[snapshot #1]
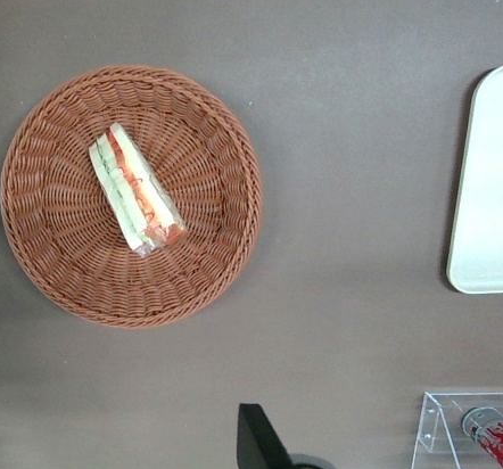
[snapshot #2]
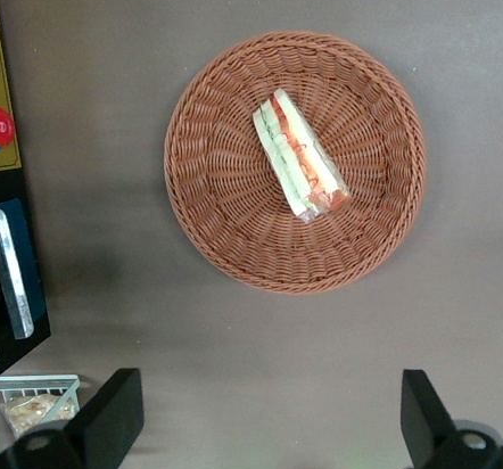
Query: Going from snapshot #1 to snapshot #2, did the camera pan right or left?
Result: left
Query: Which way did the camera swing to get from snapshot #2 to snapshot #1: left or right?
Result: right
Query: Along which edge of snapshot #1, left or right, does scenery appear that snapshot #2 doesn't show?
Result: right
